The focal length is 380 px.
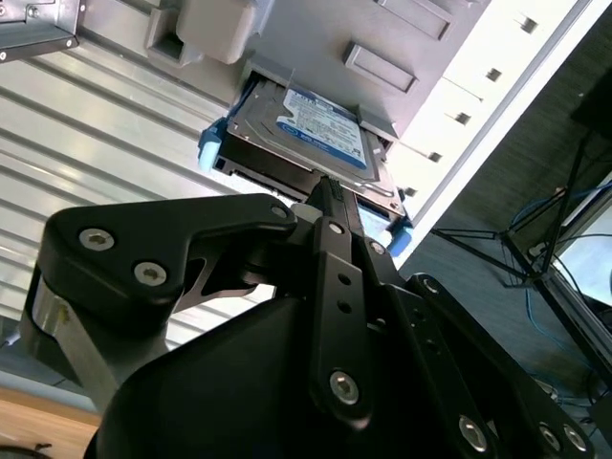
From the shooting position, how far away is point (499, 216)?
4.267 ft

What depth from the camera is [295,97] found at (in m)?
0.27

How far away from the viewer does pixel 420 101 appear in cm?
30.9

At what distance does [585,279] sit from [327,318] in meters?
1.50

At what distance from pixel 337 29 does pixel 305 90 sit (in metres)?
0.05

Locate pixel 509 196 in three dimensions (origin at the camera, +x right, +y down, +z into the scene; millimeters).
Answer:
(683, -103, 1257)

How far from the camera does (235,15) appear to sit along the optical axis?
6.28 inches

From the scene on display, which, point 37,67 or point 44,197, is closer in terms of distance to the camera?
point 37,67

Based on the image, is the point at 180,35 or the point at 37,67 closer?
the point at 180,35

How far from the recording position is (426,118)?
0.32 meters

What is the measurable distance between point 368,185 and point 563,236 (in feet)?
4.07

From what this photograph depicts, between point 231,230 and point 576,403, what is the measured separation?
2348 millimetres

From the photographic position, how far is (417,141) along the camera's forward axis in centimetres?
33.4

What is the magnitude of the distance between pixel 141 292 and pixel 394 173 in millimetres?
311

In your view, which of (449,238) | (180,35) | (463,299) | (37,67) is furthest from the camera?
(463,299)

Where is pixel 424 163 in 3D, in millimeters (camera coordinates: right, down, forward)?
(109, -59, 345)

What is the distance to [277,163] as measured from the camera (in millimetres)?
185

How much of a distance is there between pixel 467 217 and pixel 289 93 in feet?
3.90

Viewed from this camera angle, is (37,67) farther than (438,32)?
Yes

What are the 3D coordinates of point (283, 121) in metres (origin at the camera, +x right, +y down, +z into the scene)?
(-0.012, -0.060, 0.216)

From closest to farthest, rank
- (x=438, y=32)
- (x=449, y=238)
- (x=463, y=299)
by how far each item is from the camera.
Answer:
1. (x=438, y=32)
2. (x=449, y=238)
3. (x=463, y=299)

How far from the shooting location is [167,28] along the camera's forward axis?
271 millimetres

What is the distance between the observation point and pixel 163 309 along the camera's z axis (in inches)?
2.81
